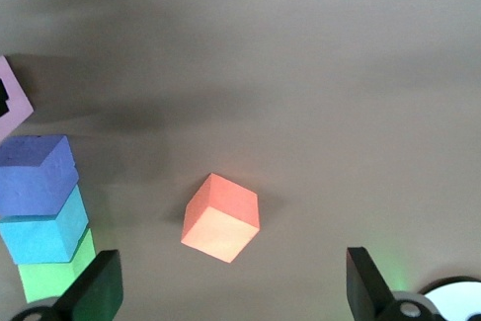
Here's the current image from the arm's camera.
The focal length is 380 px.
<question>If someone wants the gripper to back off from the light blue block seen at x=40, y=227, which way, left or right, should they move it in the camera's view?
a) right
b) left</question>
<answer>a) right</answer>
<question>From the camera's view, which of the two is not the leftmost: the green block seen at x=54, y=279 or the orange block seen at x=220, y=217?
a) the green block
b) the orange block</question>
<answer>b) the orange block</answer>
<question>If the orange block seen at x=220, y=217 rolls and bumps the dark purple block seen at x=30, y=173, does the dark purple block seen at x=30, y=173 get pushed left or right as the camera sees it?
a) right
b) left</question>
<answer>b) left</answer>
<question>Sliding the camera sideways to get the dark purple block seen at x=30, y=173 out of the shot quickest, which way should it move, right or left?
a) right
b) left</question>
<answer>a) right</answer>
<question>For someone facing the lens head-on, which arm, right or left, could reach the light blue block seen at x=40, y=227 without crossing their body?
a) right
b) left</question>
<answer>a) right</answer>
